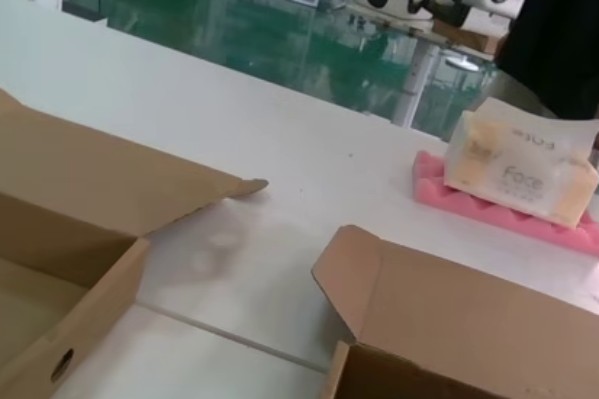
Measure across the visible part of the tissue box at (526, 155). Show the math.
Real size ≈ 10.2 cm
Edges: (509, 206), (539, 118)
Size in pixels = √((539 − 509)² + (206 − 118)²) = 93 px
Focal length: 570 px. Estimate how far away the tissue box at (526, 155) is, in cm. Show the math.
Distance from the camera = focal length × real size / size in pixels = 570 × 10.2 / 93 = 62.5 cm
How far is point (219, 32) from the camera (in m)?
4.55
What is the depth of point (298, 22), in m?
5.63
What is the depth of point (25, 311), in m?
0.35
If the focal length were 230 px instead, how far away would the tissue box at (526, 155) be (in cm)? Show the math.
Distance from the camera = focal length × real size / size in pixels = 230 × 10.2 / 93 = 25.2 cm
